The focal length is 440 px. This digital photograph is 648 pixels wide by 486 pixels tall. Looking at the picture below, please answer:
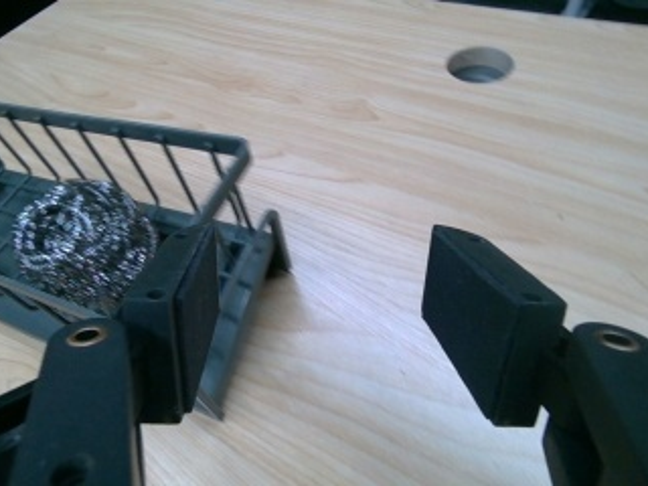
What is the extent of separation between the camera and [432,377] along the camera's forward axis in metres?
0.22

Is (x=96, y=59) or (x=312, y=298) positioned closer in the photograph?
(x=312, y=298)

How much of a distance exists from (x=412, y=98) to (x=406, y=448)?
25.2 centimetres

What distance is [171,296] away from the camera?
72 millimetres

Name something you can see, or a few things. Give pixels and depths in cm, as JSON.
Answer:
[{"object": "scrubber", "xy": [82, 241], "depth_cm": 19.2}]

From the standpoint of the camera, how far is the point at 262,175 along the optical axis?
31.5 centimetres

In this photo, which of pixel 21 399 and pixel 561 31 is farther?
pixel 561 31

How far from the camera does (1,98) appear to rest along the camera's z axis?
0.43 meters

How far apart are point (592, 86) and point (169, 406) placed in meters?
0.37

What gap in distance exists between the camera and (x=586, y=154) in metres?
0.29

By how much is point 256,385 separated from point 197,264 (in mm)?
155

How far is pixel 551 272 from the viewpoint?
247 millimetres

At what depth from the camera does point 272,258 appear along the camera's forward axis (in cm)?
25.7

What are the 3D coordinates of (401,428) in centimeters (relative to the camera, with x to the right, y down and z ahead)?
(3.6, 8.6, 20.8)

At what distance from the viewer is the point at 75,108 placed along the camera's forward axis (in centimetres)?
39.7

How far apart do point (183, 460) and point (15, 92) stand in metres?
0.43

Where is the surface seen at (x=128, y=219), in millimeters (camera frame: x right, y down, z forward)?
(-93, -11, 203)

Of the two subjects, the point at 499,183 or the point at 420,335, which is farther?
the point at 499,183
